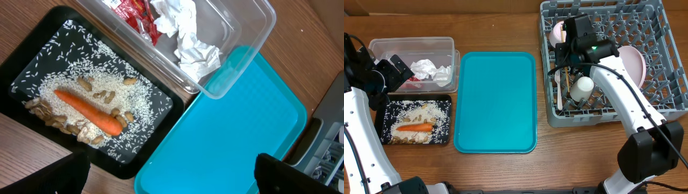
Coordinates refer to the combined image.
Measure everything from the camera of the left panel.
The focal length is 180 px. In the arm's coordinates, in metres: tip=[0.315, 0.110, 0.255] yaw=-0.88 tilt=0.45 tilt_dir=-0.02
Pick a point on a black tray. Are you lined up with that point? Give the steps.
Black tray: pixel (29, 62)
Spot straight below the gripper: (132, 99)
Gap right in the picture ≈ -0.165 m
Gap up in the picture ≈ 0.067 m
Picture right, in the arm's axes = (cos(yaw), sin(yaw)) = (cos(-0.88), sin(-0.88)) = (0.637, -0.771)
Picture up, in the arm's axes = (-sin(yaw), cos(yaw)) = (0.771, 0.637)
Move = gap right * picture right + gap up * picture up = -0.165 * (0.637, -0.771) + 0.067 * (0.771, 0.637) = (-0.053, 0.170) m
Target = tip + move = (0.315, 0.110) + (-0.053, 0.170) = (0.262, 0.280) m
Distance to move = sqrt((-0.053)^2 + 0.170^2) = 0.178 m
Lined up (within 0.02 m)? 0.178 >= 0.02, so no
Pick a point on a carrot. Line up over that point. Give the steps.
Carrot: pixel (88, 110)
Spot straight below the gripper: (132, 99)
Gap right in the picture ≈ -0.076 m
Gap up in the picture ≈ -0.014 m
Picture right, in the arm's axes = (cos(yaw), sin(yaw)) = (cos(-0.88), sin(-0.88)) = (0.637, -0.771)
Picture up, in the arm's axes = (-sin(yaw), cos(yaw)) = (0.771, 0.637)
Move = gap right * picture right + gap up * picture up = -0.076 * (0.637, -0.771) + (-0.014) * (0.771, 0.637) = (-0.059, 0.050) m
Target = tip + move = (0.315, 0.110) + (-0.059, 0.050) = (0.256, 0.160) m
Distance to move = sqrt((-0.059)^2 + 0.050^2) = 0.077 m
Lined up before moving (within 0.02 m)? 0.077 >= 0.02, so no
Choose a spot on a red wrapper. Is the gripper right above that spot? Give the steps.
Red wrapper: pixel (135, 11)
Spot straight below the gripper: (132, 99)
Gap right in the picture ≈ 0.006 m
Gap up in the picture ≈ 0.158 m
Picture right, in the arm's axes = (cos(yaw), sin(yaw)) = (cos(-0.88), sin(-0.88)) = (0.637, -0.771)
Picture up, in the arm's axes = (-sin(yaw), cos(yaw)) = (0.771, 0.637)
Move = gap right * picture right + gap up * picture up = 0.006 * (0.637, -0.771) + 0.158 * (0.771, 0.637) = (0.126, 0.096) m
Target = tip + move = (0.315, 0.110) + (0.126, 0.096) = (0.441, 0.206) m
Distance to move = sqrt(0.126^2 + 0.096^2) = 0.158 m
Lined up (within 0.02 m)? 0.158 >= 0.02, so no
